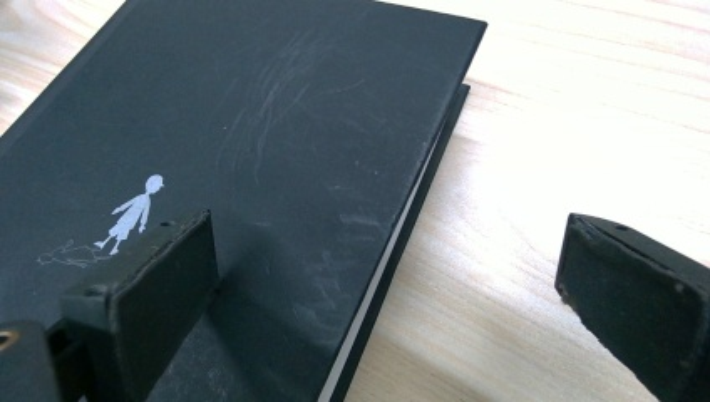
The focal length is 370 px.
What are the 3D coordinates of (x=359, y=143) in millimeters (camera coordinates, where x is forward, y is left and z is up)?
(103, -1, 16)

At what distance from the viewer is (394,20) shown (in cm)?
12.9

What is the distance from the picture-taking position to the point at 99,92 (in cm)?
13.6

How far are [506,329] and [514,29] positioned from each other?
131mm

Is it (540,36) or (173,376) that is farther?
(540,36)

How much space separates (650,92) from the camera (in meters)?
0.142

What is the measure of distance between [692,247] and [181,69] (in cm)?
18.7

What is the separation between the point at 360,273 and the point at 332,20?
0.097 meters

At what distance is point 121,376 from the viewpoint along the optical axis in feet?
0.188

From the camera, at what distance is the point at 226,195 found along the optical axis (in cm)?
10.2

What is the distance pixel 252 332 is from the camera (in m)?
0.087

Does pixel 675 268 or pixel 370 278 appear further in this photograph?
pixel 370 278

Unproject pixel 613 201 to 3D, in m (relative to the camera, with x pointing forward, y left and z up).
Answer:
(0.127, -0.091, 0.000)

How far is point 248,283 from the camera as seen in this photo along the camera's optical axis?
91 millimetres

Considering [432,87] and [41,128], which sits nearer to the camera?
[432,87]

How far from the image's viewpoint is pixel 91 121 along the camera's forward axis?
128 millimetres

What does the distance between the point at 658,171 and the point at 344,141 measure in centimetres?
11.4

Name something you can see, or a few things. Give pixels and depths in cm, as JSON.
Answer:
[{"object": "black book", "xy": [250, 141], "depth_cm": 11.2}]
